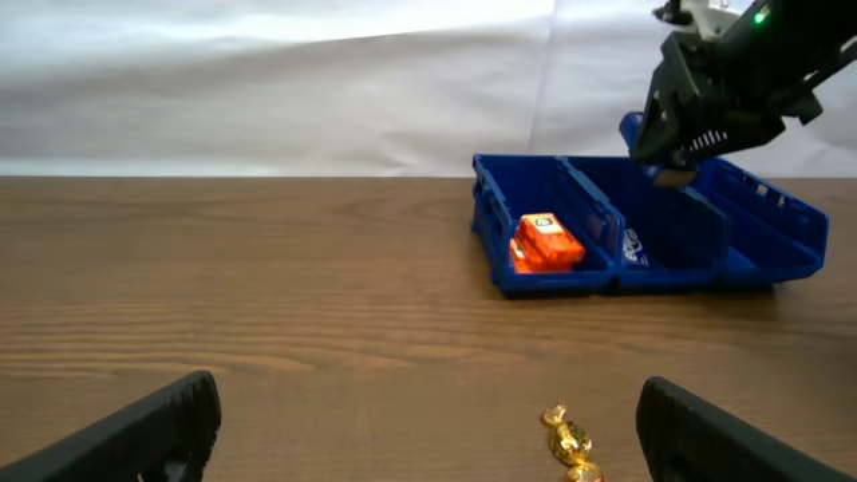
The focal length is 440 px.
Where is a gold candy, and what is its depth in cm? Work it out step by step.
Position in the image: (569, 442)
Opposite edges: (554, 455), (588, 438)
Apparent size = √((588 − 554)² + (455 − 438)²) = 38 px
Physical size ≈ 2.3 cm
Depth = focal length × physical size ÷ apparent size = 440 × 2.3 ÷ 38 = 26.6 cm
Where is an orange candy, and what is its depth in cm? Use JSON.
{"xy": [545, 252], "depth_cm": 38.8}
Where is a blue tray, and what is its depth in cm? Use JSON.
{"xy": [713, 225], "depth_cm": 38.2}
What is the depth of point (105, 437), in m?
0.070
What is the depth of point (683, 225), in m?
0.415
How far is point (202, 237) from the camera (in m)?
0.458
